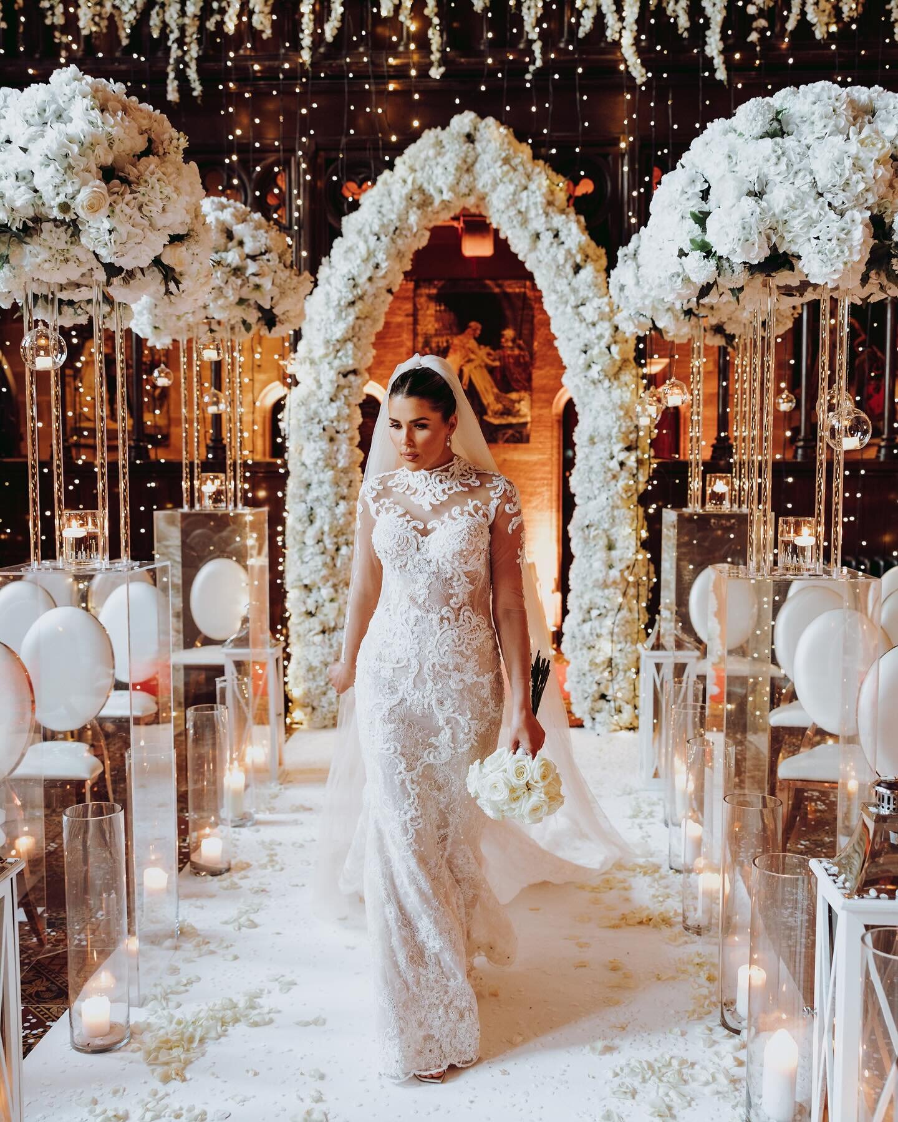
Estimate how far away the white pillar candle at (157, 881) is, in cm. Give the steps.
Endpoints: (155, 866), (155, 894)
Actual span ≈ 10.8 cm
Apparent span = 894 - 866 = 28 px
Focal length ≈ 1060 px
Depth = focal length · actual span / apparent span = 1060 · 10.8 / 28 = 408.9 cm
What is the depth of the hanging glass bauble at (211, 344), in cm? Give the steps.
Endpoints: (209, 329), (209, 362)
Actual span ≈ 19.5 cm
Apparent span = 362 - 329 = 33 px
Depth = focal length · actual span / apparent span = 1060 · 19.5 / 33 = 626.4 cm
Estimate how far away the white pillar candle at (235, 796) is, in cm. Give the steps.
Endpoints: (235, 763), (235, 820)
Actual span ≈ 30.5 cm
Apparent span = 820 - 763 = 57 px
Depth = focal length · actual span / apparent span = 1060 · 30.5 / 57 = 567.2 cm
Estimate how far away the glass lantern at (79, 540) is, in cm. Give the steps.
Endpoints: (81, 510), (81, 564)
Actual span ≈ 21.0 cm
Apparent span = 564 - 510 = 54 px
Depth = focal length · actual span / apparent span = 1060 · 21.0 / 54 = 412.2 cm
